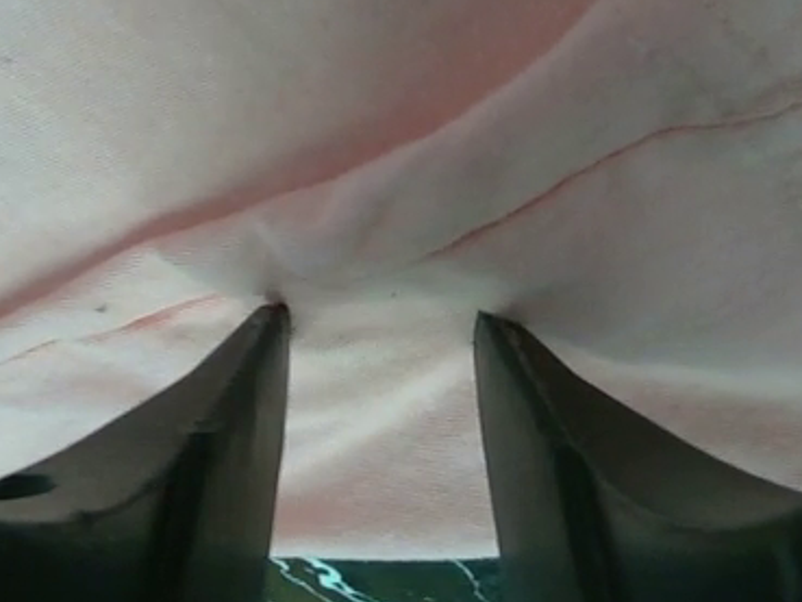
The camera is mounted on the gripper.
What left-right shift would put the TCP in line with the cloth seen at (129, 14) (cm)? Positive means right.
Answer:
-3.5
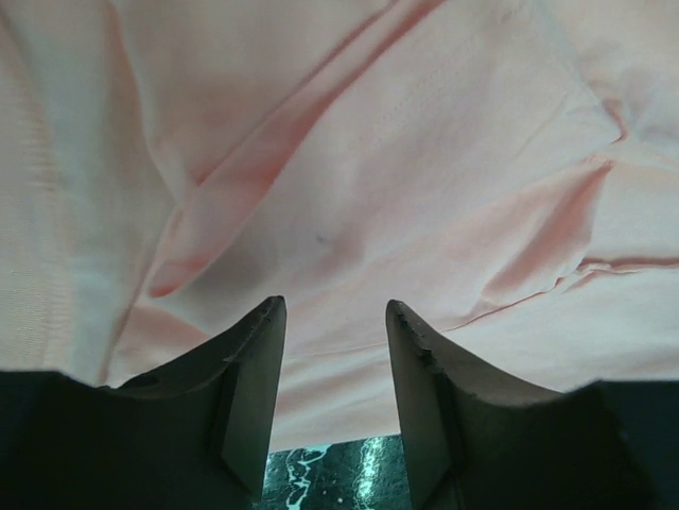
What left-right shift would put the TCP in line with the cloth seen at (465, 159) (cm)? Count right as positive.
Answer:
+5.8
